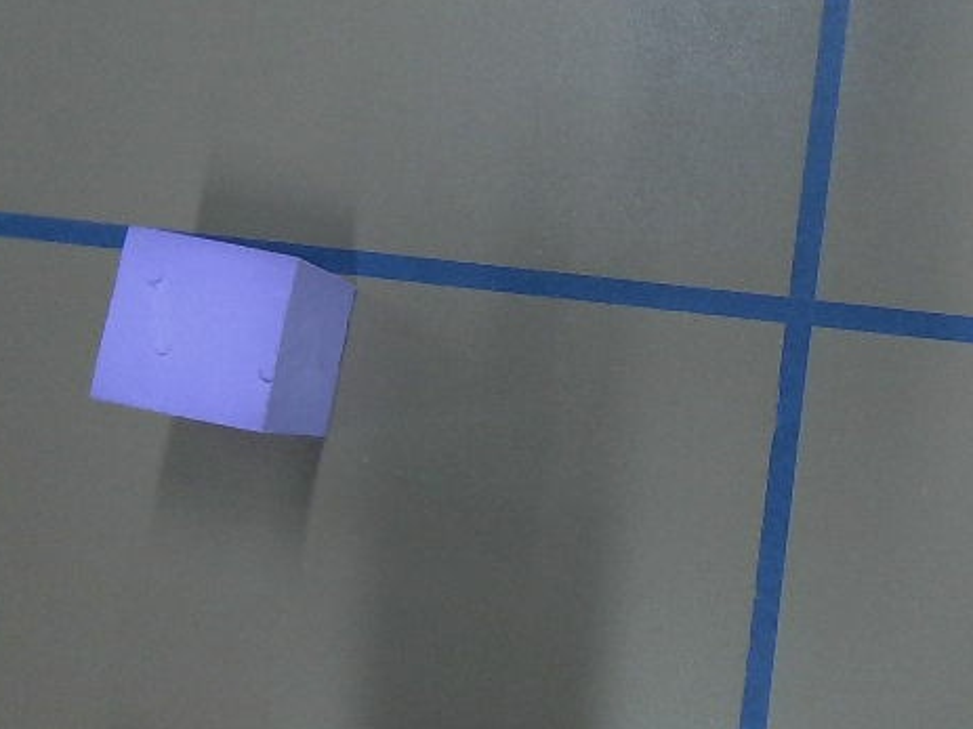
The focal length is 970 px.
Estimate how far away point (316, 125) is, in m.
0.392
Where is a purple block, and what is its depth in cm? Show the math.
Location: (223, 332)
Edge pixels: (111, 311), (340, 357)
Span in pixels = sqrt((340 - 111)^2 + (357 - 311)^2) = 234 px
Real span ≈ 8.1 cm
Depth = focal length * real span / span in pixels = 970 * 8.1 / 234 = 33.6 cm
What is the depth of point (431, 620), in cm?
37.5
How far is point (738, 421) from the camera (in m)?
0.375
